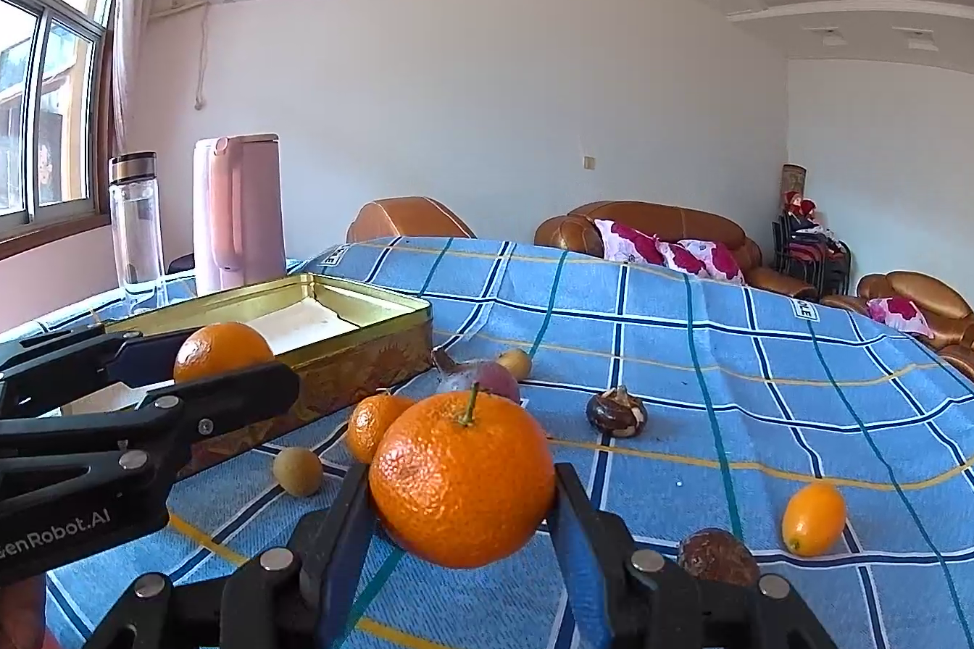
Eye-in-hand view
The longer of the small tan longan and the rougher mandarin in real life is the rougher mandarin.
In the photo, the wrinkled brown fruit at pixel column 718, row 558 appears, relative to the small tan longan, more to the right.
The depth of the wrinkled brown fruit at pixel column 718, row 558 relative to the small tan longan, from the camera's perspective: closer.
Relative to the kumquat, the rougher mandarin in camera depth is closer.
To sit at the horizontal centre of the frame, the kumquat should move left.
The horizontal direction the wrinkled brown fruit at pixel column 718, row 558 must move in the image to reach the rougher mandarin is left.
